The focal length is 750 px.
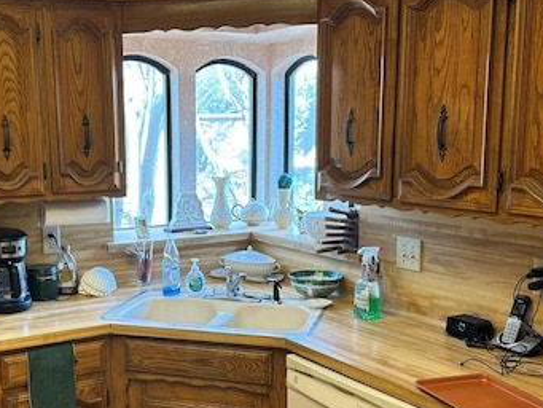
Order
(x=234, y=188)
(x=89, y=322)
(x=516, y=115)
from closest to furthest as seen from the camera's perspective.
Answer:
1. (x=516, y=115)
2. (x=89, y=322)
3. (x=234, y=188)

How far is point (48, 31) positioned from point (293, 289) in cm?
143

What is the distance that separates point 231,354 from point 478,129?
1.09 metres

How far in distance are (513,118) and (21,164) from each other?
173 centimetres

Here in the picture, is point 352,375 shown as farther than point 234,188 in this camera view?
No

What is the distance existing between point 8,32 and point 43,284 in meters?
1.00

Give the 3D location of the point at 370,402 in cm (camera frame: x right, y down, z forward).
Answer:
(29, 58, 221)

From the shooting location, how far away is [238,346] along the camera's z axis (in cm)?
260

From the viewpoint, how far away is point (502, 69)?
222 centimetres

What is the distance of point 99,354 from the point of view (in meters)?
2.71

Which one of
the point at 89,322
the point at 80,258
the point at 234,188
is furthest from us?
the point at 234,188

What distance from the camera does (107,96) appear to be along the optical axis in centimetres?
299

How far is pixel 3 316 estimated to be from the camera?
280 centimetres

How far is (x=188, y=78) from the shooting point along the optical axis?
146 inches

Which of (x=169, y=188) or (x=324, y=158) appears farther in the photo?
(x=169, y=188)

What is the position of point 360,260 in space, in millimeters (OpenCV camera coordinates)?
(347, 225, 3022)

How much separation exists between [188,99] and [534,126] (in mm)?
1941

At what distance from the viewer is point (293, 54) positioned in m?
3.80

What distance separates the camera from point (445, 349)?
247 centimetres

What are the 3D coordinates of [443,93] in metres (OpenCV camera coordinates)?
(0.51, -0.33, 2.39)

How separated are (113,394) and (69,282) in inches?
23.7

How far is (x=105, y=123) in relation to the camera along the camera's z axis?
3.01 meters

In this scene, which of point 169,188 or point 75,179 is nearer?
point 75,179
